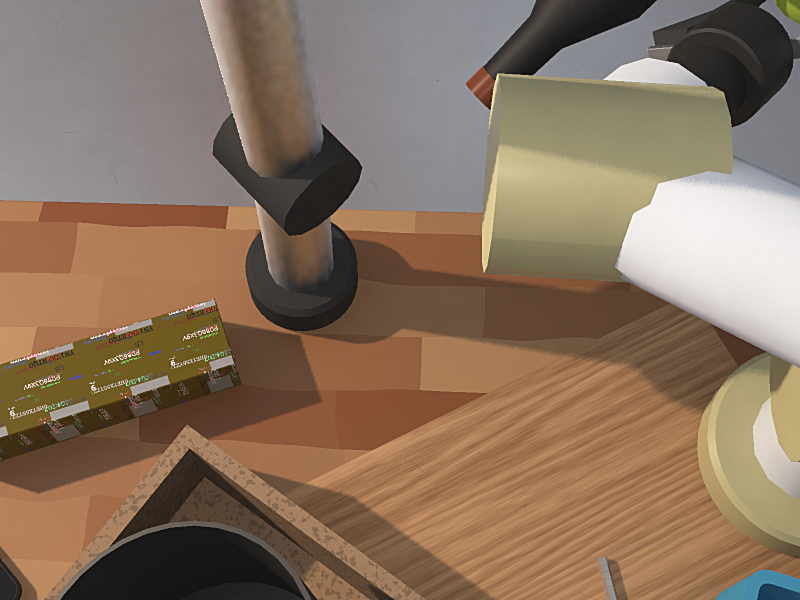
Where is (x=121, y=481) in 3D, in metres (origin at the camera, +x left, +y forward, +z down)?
(0.184, 0.803, 0.120)

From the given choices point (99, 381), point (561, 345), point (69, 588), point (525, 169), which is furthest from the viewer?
point (561, 345)

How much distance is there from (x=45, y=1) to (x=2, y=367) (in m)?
1.007

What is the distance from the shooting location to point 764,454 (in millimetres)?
767

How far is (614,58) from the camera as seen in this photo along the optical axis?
1642 millimetres

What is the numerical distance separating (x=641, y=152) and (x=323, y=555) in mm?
324

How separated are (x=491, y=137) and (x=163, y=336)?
27.9 cm

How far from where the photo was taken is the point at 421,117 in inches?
63.06

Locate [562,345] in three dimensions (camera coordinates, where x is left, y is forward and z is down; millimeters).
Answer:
(-113, 846, 32)

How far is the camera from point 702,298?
0.583 m

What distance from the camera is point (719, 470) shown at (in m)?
0.779

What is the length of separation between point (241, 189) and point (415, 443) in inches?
31.75

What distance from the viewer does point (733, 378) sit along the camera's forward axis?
80.2cm

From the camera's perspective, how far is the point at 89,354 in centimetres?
79.1

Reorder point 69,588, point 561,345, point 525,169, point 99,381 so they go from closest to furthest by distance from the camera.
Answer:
point 525,169 < point 69,588 < point 99,381 < point 561,345

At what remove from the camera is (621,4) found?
80.4cm

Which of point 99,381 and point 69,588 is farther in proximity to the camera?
point 99,381

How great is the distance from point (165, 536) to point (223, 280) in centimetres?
22.1

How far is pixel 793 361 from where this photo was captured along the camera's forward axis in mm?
582

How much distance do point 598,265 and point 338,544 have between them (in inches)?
9.33

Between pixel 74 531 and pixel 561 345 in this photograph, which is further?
pixel 561 345

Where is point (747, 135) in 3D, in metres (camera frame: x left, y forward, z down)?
(-0.459, 1.602, -0.217)
